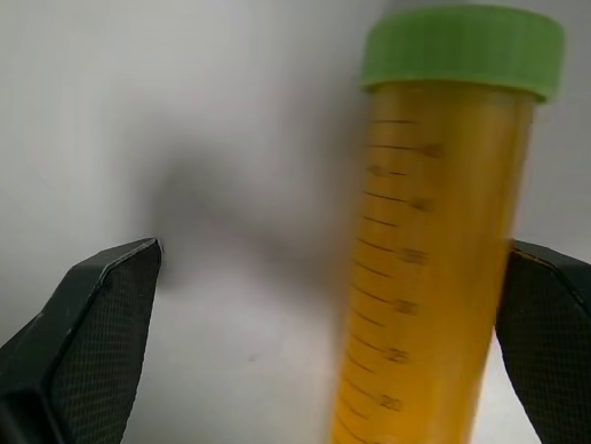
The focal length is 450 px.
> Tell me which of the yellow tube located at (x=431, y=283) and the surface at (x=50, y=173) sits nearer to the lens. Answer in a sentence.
The yellow tube located at (x=431, y=283) is nearer.
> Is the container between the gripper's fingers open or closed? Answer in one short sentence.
It is closed with a screw-on style cap.
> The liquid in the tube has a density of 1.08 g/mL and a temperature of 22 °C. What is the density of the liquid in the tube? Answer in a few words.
1.08 g/mL
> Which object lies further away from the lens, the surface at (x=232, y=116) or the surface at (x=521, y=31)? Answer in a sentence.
I think the surface at (x=232, y=116).
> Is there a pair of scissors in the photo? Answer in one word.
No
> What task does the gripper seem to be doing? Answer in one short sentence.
It seems to be picking up or holding a capped tube.
